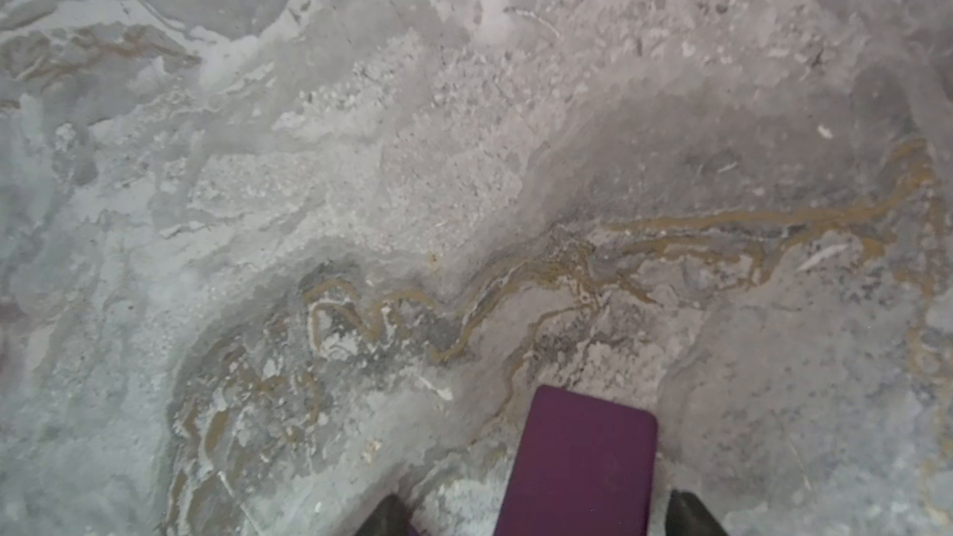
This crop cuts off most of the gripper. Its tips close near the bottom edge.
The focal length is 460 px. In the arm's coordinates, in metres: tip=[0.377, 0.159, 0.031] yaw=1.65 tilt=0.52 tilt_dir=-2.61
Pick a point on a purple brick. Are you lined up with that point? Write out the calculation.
Purple brick: pixel (566, 517)
Where the gripper would land: (545, 521)
Offset right in the image ≈ 0.004 m
Offset up in the image ≈ 0.002 m
Image right, in the arm's axes = (cos(yaw), sin(yaw)) = (cos(1.65), sin(1.65)) = (-0.079, 0.997)
Image up, in the arm's axes = (-sin(yaw), cos(yaw)) = (-0.997, -0.079)
Move = offset right × image right + offset up × image up = 0.004 × (-0.079, 0.997) + 0.002 × (-0.997, -0.079) = (-0.002, 0.004) m
New position = tip + move = (0.377, 0.159) + (-0.002, 0.004) = (0.375, 0.163) m
Distance to move = √((-0.002)² + 0.004²) = 0.004 m
Lined up (within 0.02 m)? 0.004 < 0.02, so yes
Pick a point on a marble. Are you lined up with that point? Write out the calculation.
Marble: pixel (553, 134)
Where the gripper would land: (545, 521)
Offset right in the image ≈ -0.003 m
Offset up in the image ≈ 0.077 m
Image right, in the arm's axes = (cos(yaw), sin(yaw)) = (cos(1.65), sin(1.65)) = (-0.079, 0.997)
Image up, in the arm's axes = (-sin(yaw), cos(yaw)) = (-0.997, -0.079)
Move = offset right × image right + offset up × image up = -0.003 × (-0.079, 0.997) + 0.077 × (-0.997, -0.079) = (-0.077, -0.009) m
New position = tip + move = (0.377, 0.159) + (-0.077, -0.009) = (0.300, 0.150) m
Distance to move = √((-0.077)² + (-0.009)²) = 0.078 m
Lined up (within 0.02 m)? 0.078 ≥ 0.02, so no
